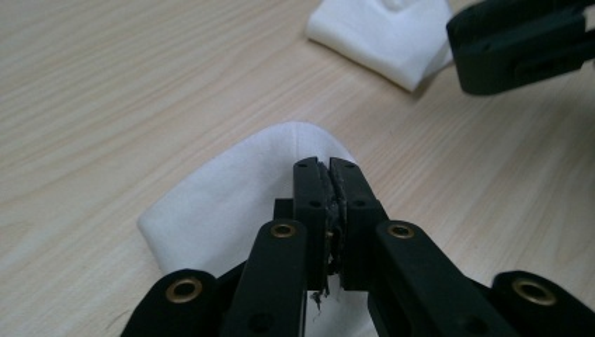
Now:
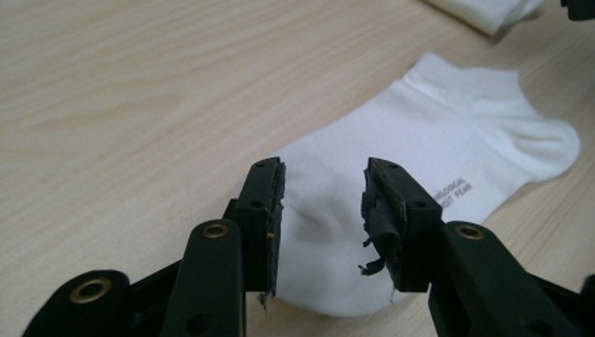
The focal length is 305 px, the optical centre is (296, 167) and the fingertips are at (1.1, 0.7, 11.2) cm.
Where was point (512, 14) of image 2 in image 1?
[433, 64]
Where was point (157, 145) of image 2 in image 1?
out of view
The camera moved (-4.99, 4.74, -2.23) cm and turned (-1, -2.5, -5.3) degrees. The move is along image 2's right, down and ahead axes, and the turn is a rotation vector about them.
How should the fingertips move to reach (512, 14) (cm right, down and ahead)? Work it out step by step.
Match in image 1: (433, 64)
Lens distortion: small
Without the rotation = (433, 64) rotated by (1, 2.5, 5.3) degrees = (460, 70)
Disparity in y = 70 − 14 = 56 px
Pixels from centre = 70 − 167 = -97 px
Depth = (focal length × move down − pixels from centre × move ahead) / disparity = (305 × 4.74 − (-97) × (-2.23)) / 56 = (1445.7 − 216.31) / 56 = 1229.39 / 56 = 22.0 cm
Right of the camera ≈ 15.8 cm
Down from the camera ≈ -11.2 cm
Offset = (right, down, depth) − fingertips = (15.8, -11.2, 22.0) − (1.1, 0.7, 11.2) = (14.7, -11.9, 10.8) cm
Between the fingers? no
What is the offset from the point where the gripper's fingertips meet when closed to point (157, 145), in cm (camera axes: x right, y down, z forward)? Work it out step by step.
Match in image 1: out of view, so can't triangulate
Depth ≈ 14.1 cm
Right of the camera = (x − centre x) × depth / focal length = (157 − 296) × 14.1 / 305 = -6.4 cm
Down from the camera = (y − centre y) × depth / focal length = (145 − 167) × 14.1 / 305 = -1.0 cm
Offset = (right, down, depth) − fingertips = (-6.4, -1.0, 14.1) − (1.1, 0.7, 11.2) = (-7.5, -1.7, 2.9) cm
Between the fingers? no
